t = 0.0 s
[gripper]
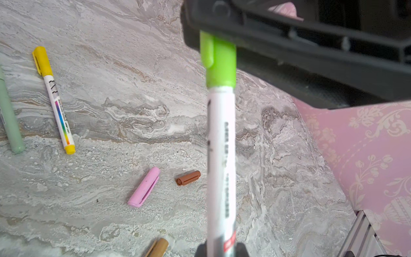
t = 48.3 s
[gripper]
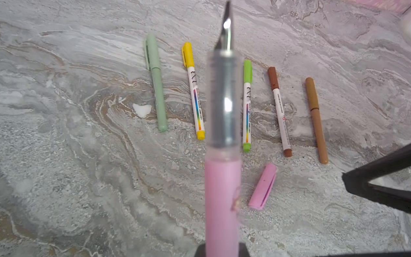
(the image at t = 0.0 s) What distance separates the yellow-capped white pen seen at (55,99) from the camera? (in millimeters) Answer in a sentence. The picture puts the yellow-capped white pen seen at (55,99) at a depth of 286 mm.
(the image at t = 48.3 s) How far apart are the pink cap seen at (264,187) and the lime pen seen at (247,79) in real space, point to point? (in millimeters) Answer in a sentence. Taking depth into account, the pink cap seen at (264,187) and the lime pen seen at (247,79) are 150 mm apart.
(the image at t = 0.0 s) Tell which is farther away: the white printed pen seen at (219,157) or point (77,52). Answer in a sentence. Of the white printed pen seen at (219,157) and point (77,52), the one farther from the camera is point (77,52).
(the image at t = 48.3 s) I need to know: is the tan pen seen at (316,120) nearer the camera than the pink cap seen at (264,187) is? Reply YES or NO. NO.
